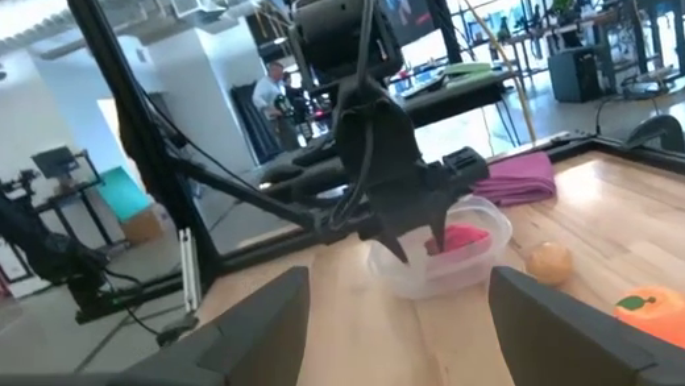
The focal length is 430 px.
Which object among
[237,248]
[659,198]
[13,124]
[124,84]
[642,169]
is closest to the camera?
[659,198]

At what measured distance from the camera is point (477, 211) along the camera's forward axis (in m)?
0.518

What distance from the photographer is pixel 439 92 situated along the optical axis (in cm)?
105.2

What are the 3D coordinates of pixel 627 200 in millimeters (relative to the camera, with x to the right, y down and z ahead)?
(364, 10, 522)

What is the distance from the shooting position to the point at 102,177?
4426 mm

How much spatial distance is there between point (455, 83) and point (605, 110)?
3.307 metres

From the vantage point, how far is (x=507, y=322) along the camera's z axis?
0.303 ft

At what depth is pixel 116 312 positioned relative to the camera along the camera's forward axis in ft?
2.725

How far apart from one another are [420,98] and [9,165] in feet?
15.397

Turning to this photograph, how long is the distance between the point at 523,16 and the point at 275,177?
14.467 ft

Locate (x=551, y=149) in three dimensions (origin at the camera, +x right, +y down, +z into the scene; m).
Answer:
(0.393, -0.082, 0.783)

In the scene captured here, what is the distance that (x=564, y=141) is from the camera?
0.780m

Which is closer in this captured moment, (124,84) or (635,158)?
(635,158)

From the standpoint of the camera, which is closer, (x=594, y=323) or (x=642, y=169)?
(x=594, y=323)

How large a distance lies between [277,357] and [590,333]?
0.054 m

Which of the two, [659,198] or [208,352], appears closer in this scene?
[208,352]

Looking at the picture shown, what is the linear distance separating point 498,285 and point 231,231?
88.7cm

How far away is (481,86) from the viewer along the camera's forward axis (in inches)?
40.03

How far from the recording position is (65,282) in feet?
2.653

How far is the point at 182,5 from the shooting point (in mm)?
4736

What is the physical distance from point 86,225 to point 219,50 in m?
2.384

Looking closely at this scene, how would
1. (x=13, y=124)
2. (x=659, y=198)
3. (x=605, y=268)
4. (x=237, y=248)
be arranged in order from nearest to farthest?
(x=605, y=268)
(x=659, y=198)
(x=237, y=248)
(x=13, y=124)

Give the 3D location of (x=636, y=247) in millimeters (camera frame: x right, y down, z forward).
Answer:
(309, 56, 426)
